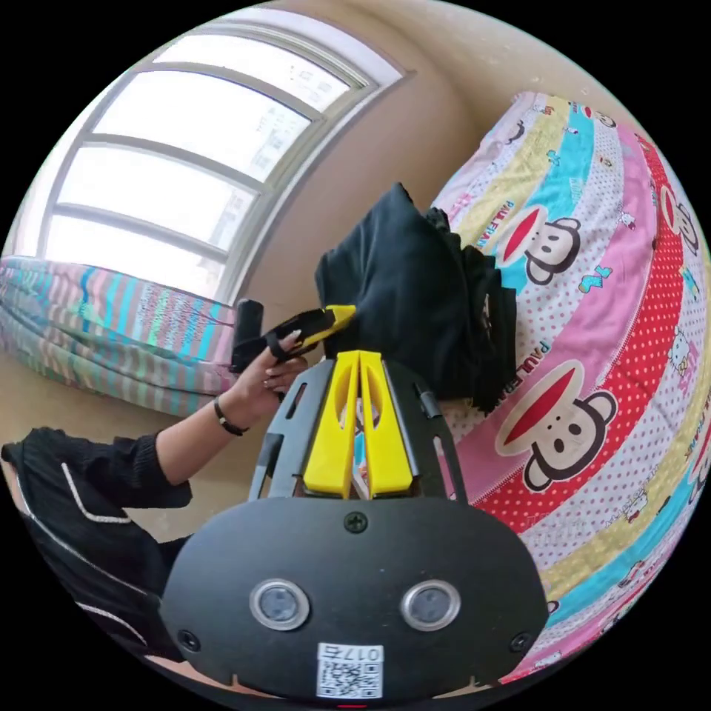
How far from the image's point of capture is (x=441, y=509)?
4.6cm

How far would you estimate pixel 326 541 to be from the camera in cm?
4.0

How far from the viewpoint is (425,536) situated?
4.0 centimetres

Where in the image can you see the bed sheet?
(592, 296)

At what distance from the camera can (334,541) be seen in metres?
0.040

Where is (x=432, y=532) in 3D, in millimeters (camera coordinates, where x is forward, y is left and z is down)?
(41, -20, 43)

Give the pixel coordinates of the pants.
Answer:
[415,296]

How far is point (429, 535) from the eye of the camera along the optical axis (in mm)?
40

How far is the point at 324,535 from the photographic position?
4.1cm

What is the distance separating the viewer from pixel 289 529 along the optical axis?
4.2 cm

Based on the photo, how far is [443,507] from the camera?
0.046m

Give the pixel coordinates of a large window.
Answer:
(184,126)
